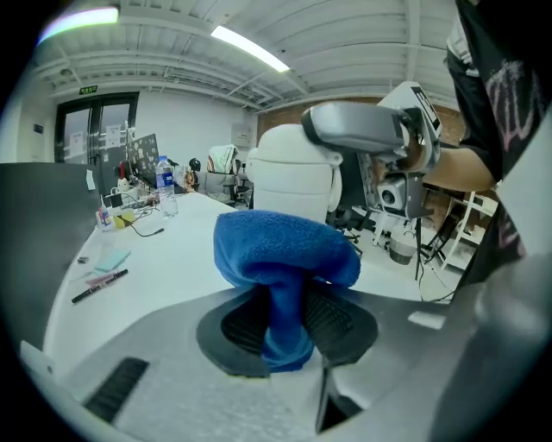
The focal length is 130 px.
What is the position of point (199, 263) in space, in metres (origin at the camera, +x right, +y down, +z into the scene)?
(-0.161, 0.090, 0.228)

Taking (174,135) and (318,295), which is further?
(174,135)

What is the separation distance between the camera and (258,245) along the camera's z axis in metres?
0.076

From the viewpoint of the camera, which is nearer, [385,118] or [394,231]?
[385,118]

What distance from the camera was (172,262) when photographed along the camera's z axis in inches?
8.46

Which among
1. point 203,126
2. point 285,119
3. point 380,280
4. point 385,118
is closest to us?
point 385,118

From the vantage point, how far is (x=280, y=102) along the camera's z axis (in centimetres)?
273.5

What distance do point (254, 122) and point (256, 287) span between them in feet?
14.776

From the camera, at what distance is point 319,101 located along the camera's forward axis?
225.7 centimetres

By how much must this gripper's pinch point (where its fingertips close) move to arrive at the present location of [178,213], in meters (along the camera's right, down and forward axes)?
(-0.423, -0.074, 0.347)

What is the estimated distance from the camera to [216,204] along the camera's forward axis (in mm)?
604

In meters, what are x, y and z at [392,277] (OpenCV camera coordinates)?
(0.242, 0.127, 0.215)

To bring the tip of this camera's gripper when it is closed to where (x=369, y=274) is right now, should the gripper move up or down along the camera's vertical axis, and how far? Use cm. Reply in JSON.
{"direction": "down", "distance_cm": 6.2}

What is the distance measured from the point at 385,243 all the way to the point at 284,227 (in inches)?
91.72

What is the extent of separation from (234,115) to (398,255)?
4583mm

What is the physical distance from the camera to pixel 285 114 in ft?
9.351

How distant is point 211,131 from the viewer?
2.660 m

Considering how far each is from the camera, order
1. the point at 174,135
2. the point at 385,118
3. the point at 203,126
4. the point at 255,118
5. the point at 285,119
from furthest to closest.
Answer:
the point at 255,118 → the point at 285,119 → the point at 203,126 → the point at 174,135 → the point at 385,118

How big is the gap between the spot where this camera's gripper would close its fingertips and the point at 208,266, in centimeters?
19.2

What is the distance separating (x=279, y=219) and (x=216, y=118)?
3902 mm

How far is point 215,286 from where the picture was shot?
186 mm

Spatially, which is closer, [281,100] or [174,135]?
[174,135]

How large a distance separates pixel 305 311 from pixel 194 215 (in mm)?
517

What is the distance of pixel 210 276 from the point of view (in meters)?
0.204

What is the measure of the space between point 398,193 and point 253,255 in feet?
0.476

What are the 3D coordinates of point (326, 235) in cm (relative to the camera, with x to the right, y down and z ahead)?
(2.9, 1.1, 8.0)

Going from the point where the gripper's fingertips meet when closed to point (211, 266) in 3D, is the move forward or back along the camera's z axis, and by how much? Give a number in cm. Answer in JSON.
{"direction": "forward", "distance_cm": 11.8}
